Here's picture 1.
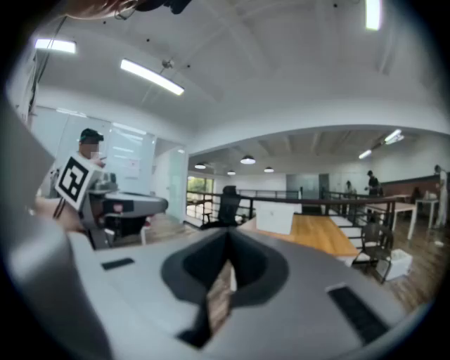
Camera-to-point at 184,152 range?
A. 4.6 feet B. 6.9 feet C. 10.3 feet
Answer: C
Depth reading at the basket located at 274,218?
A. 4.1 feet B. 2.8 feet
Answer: B
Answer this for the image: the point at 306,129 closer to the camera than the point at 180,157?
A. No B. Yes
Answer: B
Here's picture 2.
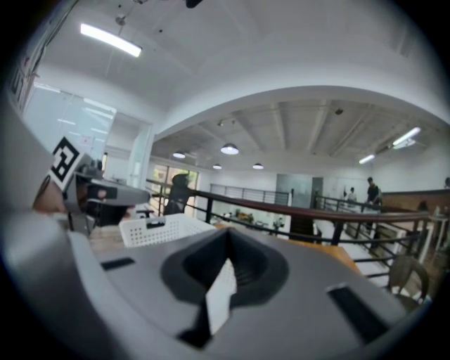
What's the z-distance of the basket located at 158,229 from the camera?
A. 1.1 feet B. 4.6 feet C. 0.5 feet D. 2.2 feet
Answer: A
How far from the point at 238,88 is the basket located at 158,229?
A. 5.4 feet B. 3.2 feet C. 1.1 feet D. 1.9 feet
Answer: A
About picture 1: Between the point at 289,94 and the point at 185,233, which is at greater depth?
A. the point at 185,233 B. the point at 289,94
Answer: A
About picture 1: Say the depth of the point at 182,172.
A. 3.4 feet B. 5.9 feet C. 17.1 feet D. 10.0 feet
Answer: D
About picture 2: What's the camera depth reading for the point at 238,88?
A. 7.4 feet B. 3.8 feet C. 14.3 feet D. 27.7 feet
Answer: B
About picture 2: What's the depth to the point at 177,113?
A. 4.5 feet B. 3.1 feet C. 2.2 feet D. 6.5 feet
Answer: D
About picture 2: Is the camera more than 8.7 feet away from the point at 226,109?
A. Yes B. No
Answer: B
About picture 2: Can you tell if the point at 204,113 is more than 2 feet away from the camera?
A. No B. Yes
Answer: B
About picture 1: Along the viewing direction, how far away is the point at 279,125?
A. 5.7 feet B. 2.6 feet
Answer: A
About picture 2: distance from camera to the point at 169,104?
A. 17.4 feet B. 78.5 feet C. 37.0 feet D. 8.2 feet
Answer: D
